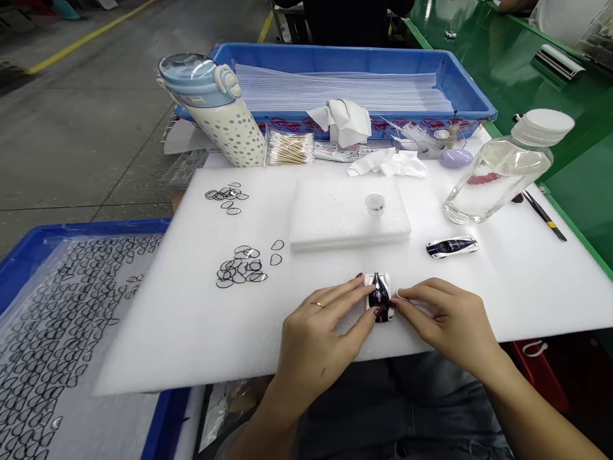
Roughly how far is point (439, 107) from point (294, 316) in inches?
24.90

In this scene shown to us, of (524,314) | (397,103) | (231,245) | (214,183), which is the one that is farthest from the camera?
(397,103)

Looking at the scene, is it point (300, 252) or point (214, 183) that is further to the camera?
point (214, 183)

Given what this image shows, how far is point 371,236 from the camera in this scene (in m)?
0.257

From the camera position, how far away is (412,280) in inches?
9.43

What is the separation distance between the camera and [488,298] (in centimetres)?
20.2

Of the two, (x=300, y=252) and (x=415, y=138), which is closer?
(x=300, y=252)

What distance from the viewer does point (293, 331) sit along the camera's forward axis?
7.74 inches

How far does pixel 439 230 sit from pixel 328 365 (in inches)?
9.62

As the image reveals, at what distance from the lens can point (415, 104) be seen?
18.38 inches

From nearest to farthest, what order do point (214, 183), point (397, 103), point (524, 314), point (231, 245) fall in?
point (524, 314) → point (231, 245) → point (214, 183) → point (397, 103)

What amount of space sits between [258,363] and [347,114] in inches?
17.67

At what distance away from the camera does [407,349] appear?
206 millimetres

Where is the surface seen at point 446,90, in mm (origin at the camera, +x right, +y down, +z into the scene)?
(344, -470, 471)

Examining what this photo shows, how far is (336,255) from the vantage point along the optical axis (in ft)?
0.945

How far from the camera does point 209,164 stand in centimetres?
48.2

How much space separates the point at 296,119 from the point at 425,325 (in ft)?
1.466

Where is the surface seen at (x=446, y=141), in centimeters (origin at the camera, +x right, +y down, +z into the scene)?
(25.9, -22.6, 35.7)

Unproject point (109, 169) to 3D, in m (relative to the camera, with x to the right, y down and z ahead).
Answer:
(-1.126, -0.487, 1.781)

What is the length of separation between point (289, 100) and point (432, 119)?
0.361 metres

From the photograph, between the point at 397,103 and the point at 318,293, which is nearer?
the point at 318,293

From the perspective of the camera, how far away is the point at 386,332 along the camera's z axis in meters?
0.220

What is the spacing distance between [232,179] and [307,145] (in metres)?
0.146
